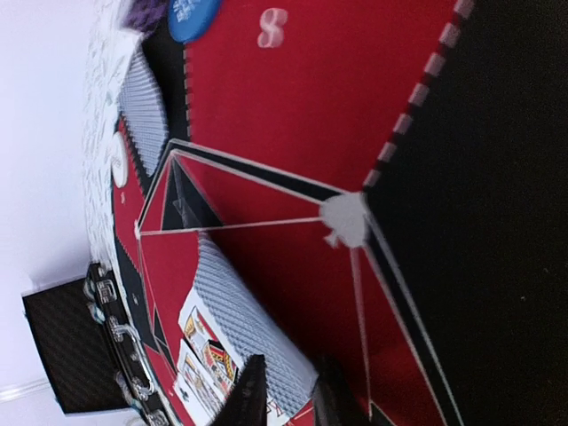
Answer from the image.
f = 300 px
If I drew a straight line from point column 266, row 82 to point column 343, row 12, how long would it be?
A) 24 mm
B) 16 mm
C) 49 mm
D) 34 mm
D
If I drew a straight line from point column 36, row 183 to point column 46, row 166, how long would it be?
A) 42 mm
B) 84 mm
A
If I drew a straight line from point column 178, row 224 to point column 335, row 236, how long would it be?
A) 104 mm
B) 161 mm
A
